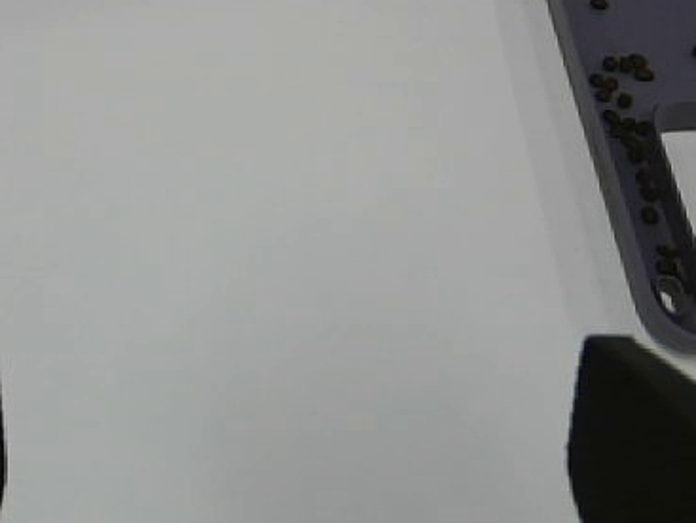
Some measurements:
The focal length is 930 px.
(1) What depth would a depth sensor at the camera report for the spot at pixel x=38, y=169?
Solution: 18.6 in
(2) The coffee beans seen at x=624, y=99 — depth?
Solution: 19.1 in
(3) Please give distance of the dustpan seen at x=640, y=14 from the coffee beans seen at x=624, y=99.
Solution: 2.8 in
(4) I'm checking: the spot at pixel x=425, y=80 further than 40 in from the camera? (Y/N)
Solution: N
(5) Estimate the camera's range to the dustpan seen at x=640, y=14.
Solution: 20.6 in
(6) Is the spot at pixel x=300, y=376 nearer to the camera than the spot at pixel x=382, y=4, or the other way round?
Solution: the spot at pixel x=300, y=376
